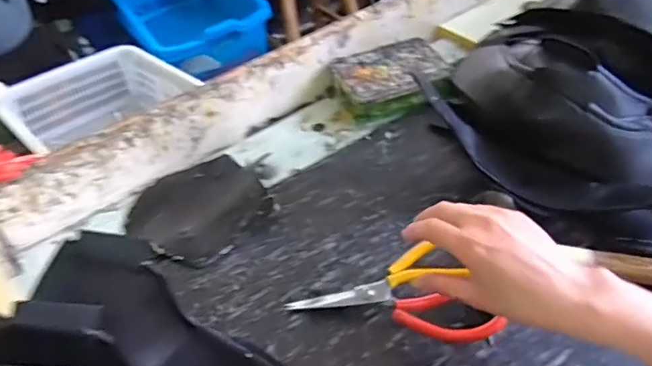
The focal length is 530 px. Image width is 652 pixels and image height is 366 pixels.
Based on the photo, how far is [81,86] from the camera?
4.456 ft

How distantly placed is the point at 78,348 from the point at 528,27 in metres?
0.633

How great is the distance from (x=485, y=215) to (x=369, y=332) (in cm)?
16.8

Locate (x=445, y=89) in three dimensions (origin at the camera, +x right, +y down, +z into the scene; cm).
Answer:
(16.3, -12.8, 70.9)

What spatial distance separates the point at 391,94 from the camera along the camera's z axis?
0.698 m

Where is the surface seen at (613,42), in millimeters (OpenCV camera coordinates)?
(340, -166, 607)

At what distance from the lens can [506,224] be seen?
1.228 ft

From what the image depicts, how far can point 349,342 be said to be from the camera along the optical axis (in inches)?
18.64

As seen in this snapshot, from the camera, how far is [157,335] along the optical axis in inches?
15.89

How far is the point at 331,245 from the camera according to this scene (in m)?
0.547

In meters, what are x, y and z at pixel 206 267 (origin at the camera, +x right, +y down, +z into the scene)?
(-0.122, 0.086, 0.541)

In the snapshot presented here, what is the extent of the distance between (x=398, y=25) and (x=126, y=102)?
2.830 ft

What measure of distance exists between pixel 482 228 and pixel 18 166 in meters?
0.494

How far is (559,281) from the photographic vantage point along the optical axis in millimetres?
354

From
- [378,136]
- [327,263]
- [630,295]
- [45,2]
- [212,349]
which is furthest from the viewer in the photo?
[45,2]

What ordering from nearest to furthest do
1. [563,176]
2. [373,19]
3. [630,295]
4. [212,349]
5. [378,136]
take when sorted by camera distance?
[630,295], [212,349], [563,176], [378,136], [373,19]

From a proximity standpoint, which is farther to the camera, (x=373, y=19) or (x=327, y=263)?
(x=373, y=19)

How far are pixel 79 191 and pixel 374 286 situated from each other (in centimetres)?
37.1

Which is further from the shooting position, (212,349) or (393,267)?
(393,267)

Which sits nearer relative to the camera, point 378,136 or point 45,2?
point 378,136

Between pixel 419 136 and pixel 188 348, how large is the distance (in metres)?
0.397

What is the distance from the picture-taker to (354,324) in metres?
0.483

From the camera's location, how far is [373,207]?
0.587 metres
